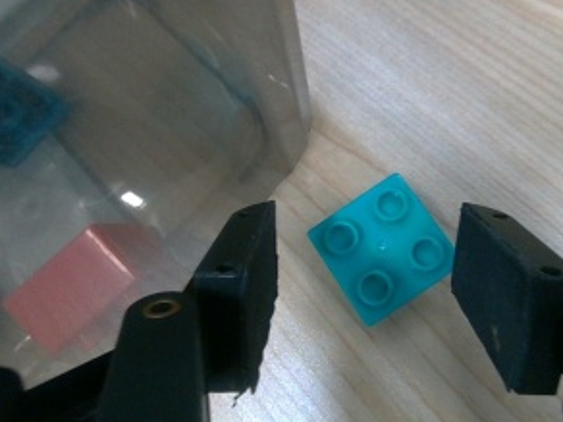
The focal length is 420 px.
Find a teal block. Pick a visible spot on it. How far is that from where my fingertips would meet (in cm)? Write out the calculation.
Where the fingertips would meet: pixel (358, 241), depth ~ 11.2 cm
Teal block: pixel (380, 241), depth ~ 11.7 cm
Forward = object depth - fingertip depth = 11.7 - 11.2 = 0.5 cm
Right of the fingertips ~ 0.7 cm
Down from the fingertips ~ 0.0 cm
Total distance = sqrt(forward**2 + right**2 + down**2) = sqrt(0.5**2 + 0.7**2 + 0.0**2) = 0.9 cm
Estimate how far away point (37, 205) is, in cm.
15.2
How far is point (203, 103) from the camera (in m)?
0.153
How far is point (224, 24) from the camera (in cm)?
16.0
